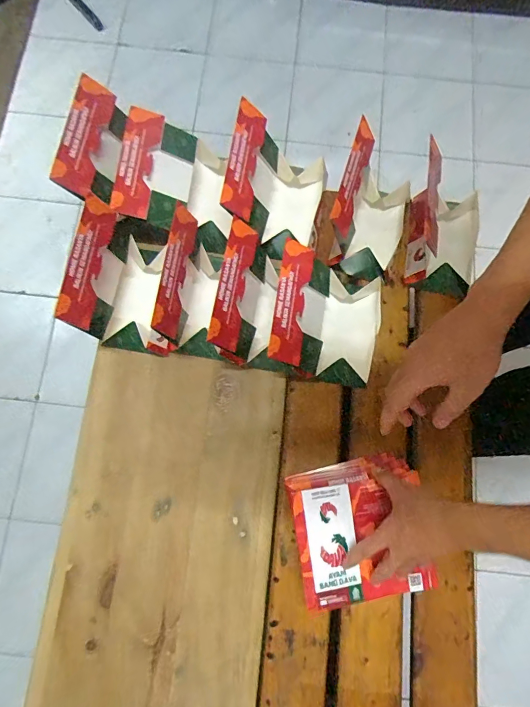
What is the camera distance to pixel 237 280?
0.523m

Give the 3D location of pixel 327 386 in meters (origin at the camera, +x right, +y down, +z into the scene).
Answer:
(0.103, 0.055, 0.645)

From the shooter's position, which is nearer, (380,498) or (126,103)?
(380,498)

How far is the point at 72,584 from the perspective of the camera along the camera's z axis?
555mm

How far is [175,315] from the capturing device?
1.652 ft

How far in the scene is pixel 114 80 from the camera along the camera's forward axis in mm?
1347

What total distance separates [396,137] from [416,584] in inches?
55.00

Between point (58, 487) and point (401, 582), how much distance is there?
93.2 cm

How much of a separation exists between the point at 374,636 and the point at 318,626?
3.19 inches

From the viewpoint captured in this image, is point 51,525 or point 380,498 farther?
point 51,525

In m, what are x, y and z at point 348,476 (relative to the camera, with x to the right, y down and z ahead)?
(0.122, 0.179, 0.574)

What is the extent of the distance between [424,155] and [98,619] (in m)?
1.584

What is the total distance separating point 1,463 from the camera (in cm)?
103.8

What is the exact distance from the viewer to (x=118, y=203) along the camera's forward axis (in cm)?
57.0

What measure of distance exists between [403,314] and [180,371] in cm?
37.9

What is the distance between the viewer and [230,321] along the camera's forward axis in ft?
1.694

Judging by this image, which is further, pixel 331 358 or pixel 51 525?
pixel 51 525

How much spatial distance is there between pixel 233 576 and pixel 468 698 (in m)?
0.371

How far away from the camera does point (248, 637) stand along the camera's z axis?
55.5cm

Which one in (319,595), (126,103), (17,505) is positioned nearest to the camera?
(319,595)

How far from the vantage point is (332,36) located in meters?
1.471

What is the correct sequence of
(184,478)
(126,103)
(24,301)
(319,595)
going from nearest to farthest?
(319,595), (184,478), (24,301), (126,103)

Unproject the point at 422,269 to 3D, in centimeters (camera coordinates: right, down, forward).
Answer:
(26.1, -13.9, 65.2)
